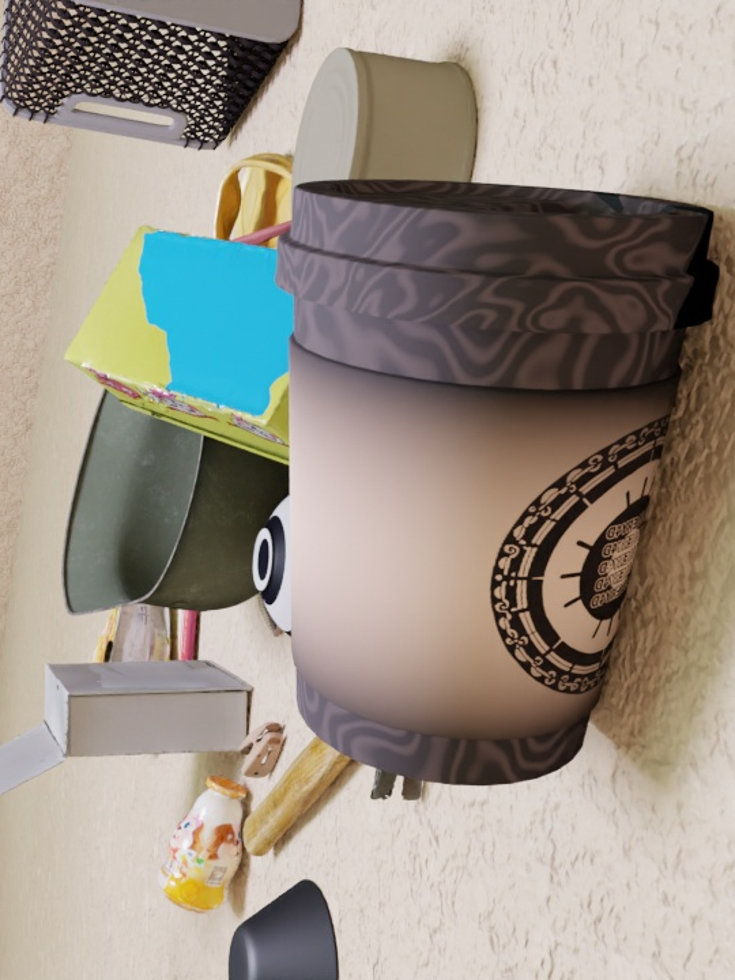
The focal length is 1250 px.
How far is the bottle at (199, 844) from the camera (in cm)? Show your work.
Endpoints: (237, 781), (180, 907)
Real span ≈ 11.7 cm
Span in pixels = sqrt((237 - 180)^2 + (907 - 781)^2) = 138 px
Depth = focal length * real span / span in pixels = 1250 * 11.7 / 138 = 106.0 cm
